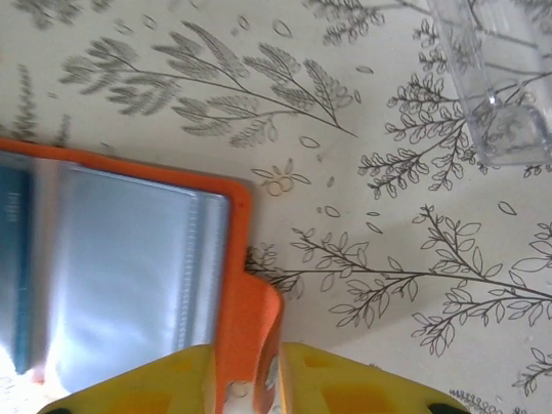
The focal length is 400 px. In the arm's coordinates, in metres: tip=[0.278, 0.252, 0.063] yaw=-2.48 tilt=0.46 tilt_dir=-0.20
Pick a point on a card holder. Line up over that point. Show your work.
Card holder: at (245, 329)
Where the gripper would land: (287, 302)
Offset right in the image ≈ -0.014 m
Offset up in the image ≈ -0.010 m
Image right, in the arm's axes = (cos(yaw), sin(yaw)) = (cos(-2.48), sin(-2.48)) = (-0.789, -0.614)
Image up, in the arm's axes = (-sin(yaw), cos(yaw)) = (0.614, -0.789)
Move = offset right × image right + offset up × image up = -0.014 × (-0.789, -0.614) + (-0.010) × (0.614, -0.789) = (0.005, 0.016) m
New position = tip + move = (0.278, 0.252) + (0.005, 0.016) = (0.283, 0.268) m
Distance to move = √(0.005² + 0.016²) = 0.017 m
Lined up before moving (within 0.02 m)? 0.017 < 0.02, so yes
